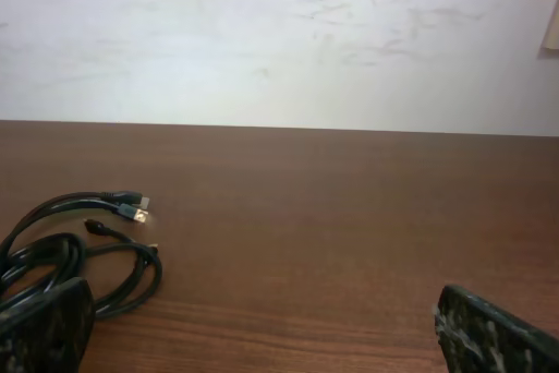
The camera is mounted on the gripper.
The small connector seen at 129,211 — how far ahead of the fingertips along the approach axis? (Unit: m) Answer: 0.267 meters
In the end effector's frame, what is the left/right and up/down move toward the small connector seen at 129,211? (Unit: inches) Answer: 6.1 inches to the left; 5.0 inches down
